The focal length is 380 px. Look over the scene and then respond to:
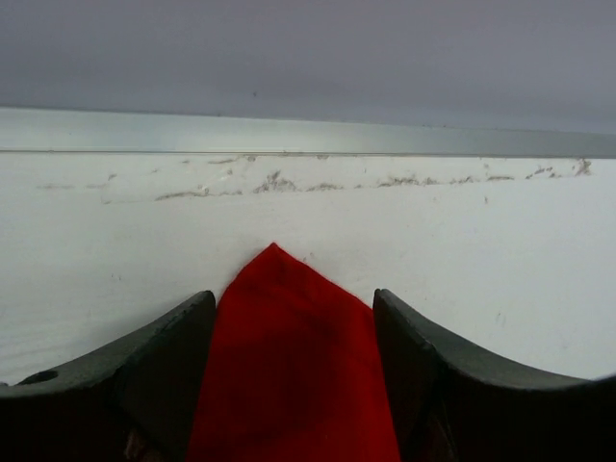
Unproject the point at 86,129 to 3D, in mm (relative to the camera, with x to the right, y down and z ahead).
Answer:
(-97, -44, 157)

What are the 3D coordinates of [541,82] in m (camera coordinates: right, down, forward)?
(0.138, -0.092, 0.225)

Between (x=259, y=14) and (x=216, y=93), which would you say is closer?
(x=259, y=14)

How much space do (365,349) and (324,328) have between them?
0.021 meters

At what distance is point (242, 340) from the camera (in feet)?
0.494

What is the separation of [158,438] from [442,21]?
19.0 cm

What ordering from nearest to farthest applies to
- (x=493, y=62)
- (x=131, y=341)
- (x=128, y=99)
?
(x=131, y=341)
(x=128, y=99)
(x=493, y=62)

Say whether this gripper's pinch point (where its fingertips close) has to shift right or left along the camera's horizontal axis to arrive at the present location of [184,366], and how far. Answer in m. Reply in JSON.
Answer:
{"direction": "left", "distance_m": 0.031}

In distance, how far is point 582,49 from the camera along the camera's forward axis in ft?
0.666

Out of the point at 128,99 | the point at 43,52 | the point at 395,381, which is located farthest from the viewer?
the point at 128,99

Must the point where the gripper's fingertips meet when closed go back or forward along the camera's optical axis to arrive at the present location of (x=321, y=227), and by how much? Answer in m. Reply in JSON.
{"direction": "forward", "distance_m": 0.032}

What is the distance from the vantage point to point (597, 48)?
0.672 feet

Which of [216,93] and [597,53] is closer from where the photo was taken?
[216,93]

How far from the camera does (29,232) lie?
13.7 cm

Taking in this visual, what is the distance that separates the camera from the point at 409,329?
0.101 m

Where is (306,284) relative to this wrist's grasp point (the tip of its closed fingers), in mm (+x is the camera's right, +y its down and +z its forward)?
(5, -2, 17)

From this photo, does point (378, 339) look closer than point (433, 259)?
Yes

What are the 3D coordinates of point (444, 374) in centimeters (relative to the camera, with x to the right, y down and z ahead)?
(2.6, 2.8, 7.5)

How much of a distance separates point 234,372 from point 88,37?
0.139 m

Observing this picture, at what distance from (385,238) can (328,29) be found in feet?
0.327

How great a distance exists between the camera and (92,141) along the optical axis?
0.512 ft

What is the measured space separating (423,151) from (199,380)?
0.171 meters

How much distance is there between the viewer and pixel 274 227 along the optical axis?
0.172 metres

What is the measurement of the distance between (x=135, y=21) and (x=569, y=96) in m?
0.259

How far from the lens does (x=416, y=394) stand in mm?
94

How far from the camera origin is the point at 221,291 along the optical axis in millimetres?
156

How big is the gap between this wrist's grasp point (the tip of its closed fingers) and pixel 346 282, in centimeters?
3.8
